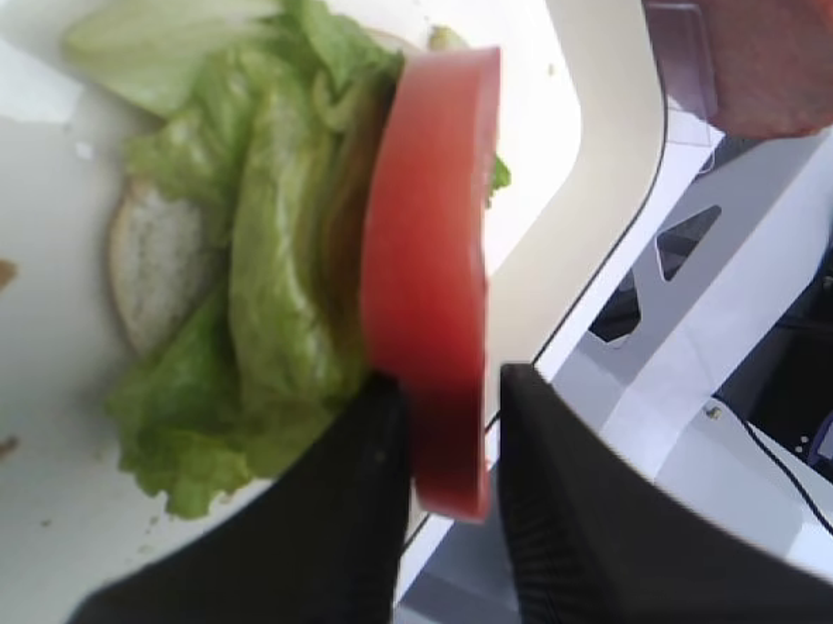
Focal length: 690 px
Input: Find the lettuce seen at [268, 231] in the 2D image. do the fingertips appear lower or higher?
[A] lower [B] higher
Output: [A] lower
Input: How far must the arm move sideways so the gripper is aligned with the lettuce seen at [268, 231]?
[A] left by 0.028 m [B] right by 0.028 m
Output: [A] left by 0.028 m
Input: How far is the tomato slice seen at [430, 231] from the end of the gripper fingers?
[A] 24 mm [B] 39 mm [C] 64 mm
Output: [B] 39 mm
